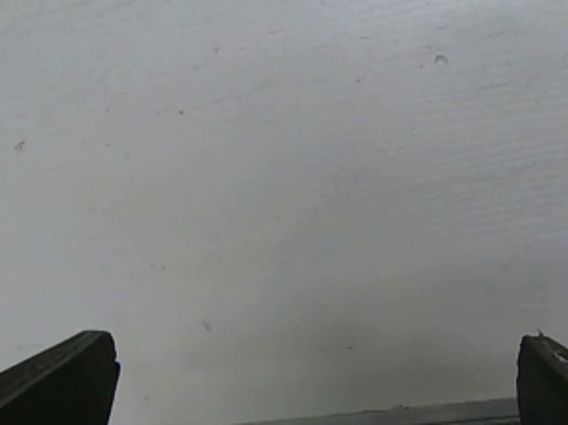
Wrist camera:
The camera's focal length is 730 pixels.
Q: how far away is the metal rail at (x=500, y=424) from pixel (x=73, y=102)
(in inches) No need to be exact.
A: They're about 8 in apart.
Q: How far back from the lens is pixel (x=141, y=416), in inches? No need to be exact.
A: That's 13 in.
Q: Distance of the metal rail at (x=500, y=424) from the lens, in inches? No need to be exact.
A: Close to 11 in.
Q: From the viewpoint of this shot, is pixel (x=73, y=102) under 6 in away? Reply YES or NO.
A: NO.
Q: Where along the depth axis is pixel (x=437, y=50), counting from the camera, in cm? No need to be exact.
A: The camera is 25 cm from pixel (x=437, y=50).
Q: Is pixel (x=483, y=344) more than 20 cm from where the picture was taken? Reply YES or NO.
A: YES.
